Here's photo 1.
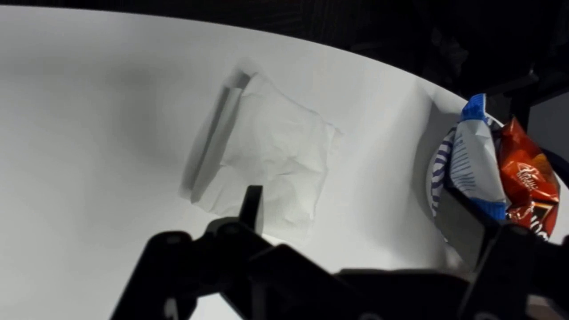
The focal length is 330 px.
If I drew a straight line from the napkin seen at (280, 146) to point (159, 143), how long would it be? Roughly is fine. approximately 9 cm
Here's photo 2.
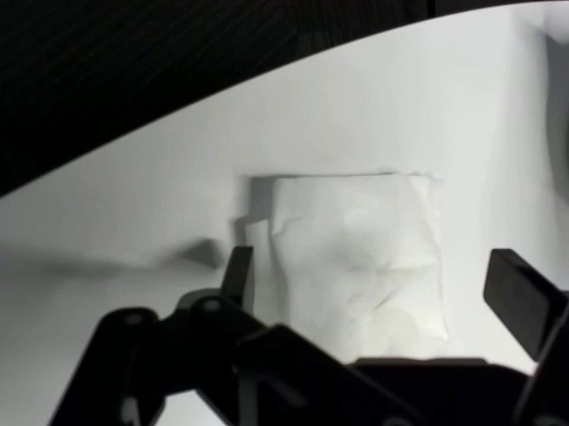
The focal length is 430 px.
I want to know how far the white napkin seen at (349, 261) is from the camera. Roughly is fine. approximately 19 cm
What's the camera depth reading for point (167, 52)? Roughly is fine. approximately 87 cm
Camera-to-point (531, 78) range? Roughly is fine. approximately 27 cm
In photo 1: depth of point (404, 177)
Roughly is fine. approximately 34 cm
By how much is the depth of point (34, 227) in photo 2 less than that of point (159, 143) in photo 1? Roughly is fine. 8 cm
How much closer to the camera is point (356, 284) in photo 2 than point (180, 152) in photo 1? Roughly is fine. 3 cm
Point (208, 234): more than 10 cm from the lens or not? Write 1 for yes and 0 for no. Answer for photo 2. 1
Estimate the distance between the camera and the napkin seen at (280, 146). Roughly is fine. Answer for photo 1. approximately 26 cm
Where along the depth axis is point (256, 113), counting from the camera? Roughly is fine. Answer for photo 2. approximately 17 cm
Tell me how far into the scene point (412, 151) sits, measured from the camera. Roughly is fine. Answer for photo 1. approximately 35 cm
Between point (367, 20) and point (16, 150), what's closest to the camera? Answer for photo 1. point (16, 150)
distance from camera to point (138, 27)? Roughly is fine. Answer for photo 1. approximately 21 cm
